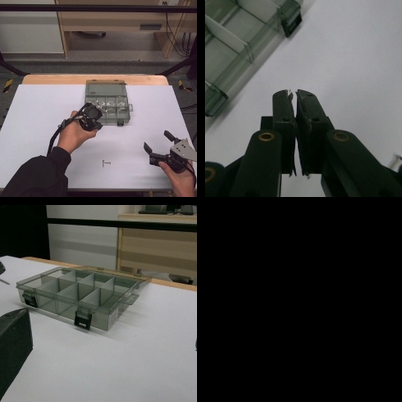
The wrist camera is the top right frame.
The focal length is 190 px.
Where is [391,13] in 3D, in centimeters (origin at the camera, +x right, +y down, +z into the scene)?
(10.1, -9.8, 23.8)

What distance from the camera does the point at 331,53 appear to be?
21.8 cm

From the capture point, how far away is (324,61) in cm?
21.4

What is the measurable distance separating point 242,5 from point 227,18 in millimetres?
23

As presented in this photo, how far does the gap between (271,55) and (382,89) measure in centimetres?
12.2

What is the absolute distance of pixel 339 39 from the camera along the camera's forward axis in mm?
223

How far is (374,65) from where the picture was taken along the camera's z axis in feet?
0.72

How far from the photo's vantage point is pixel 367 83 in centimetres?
21.5

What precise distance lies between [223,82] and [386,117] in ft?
0.54

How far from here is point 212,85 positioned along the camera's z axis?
15.2 centimetres

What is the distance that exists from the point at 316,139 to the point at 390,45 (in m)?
0.19

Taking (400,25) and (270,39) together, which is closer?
(270,39)

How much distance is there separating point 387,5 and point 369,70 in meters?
0.09

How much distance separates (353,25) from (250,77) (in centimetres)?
13.2

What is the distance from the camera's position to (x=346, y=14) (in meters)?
0.23

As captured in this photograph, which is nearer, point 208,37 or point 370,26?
point 208,37

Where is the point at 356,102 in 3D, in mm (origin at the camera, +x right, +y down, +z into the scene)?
(53, 4, 208)

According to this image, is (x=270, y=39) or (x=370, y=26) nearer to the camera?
(x=270, y=39)

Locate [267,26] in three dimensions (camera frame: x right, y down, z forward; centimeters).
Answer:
(-3.4, -6.7, 17.3)

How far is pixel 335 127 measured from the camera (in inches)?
7.86

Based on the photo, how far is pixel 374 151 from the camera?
200 millimetres
